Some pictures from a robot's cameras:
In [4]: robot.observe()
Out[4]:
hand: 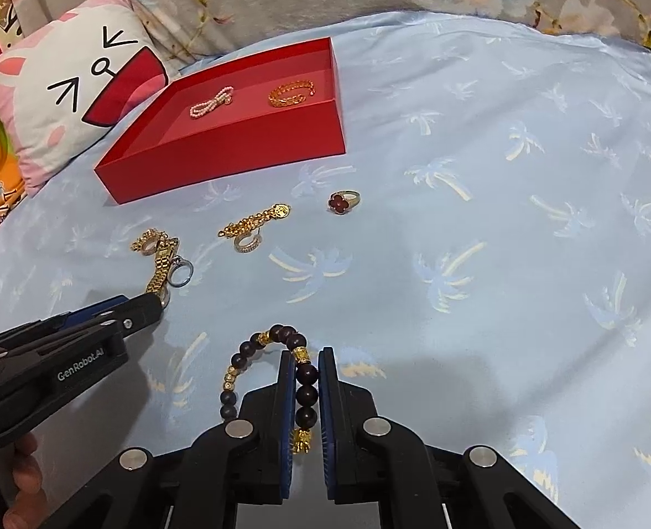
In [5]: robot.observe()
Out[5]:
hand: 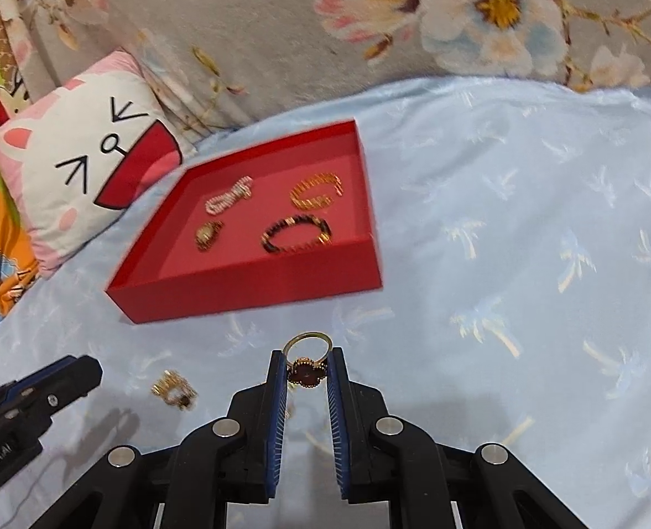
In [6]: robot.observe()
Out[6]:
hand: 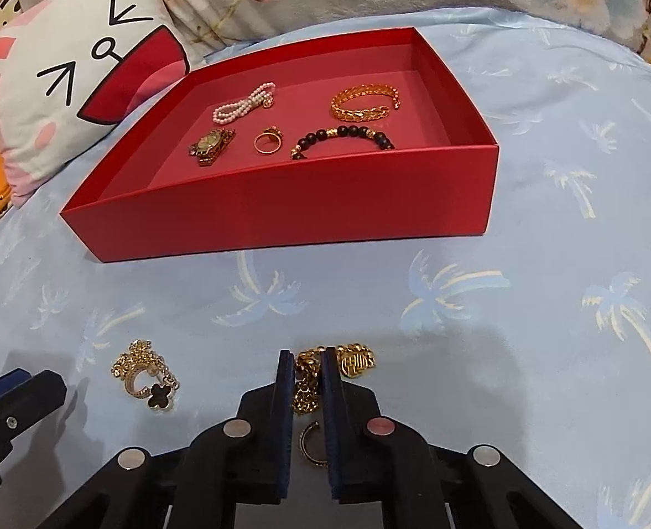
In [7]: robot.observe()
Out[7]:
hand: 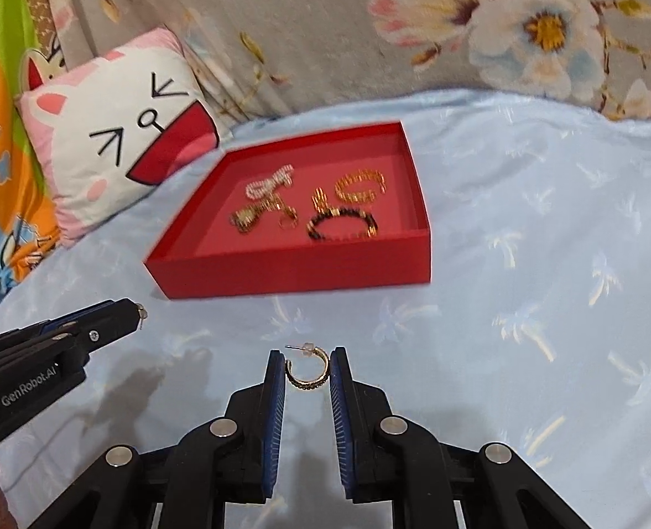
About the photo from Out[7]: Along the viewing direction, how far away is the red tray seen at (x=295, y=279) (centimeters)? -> 26.5 cm
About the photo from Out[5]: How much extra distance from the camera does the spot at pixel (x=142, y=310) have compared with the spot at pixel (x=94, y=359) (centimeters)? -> 13.4 cm
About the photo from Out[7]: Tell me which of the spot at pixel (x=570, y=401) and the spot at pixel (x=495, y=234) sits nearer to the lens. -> the spot at pixel (x=570, y=401)
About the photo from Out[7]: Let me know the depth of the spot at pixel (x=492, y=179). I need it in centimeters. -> 33.7 cm
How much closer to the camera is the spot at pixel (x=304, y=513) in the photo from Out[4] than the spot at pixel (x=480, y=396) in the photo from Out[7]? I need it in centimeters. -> 6.5 cm
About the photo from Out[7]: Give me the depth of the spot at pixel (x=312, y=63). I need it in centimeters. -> 50.6 cm
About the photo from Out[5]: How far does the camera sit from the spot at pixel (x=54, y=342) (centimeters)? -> 31.3 cm
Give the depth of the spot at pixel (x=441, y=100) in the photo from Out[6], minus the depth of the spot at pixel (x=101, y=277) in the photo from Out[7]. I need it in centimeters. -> -15.3 cm
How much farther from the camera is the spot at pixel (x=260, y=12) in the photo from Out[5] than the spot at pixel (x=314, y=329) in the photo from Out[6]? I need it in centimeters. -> 27.3 cm
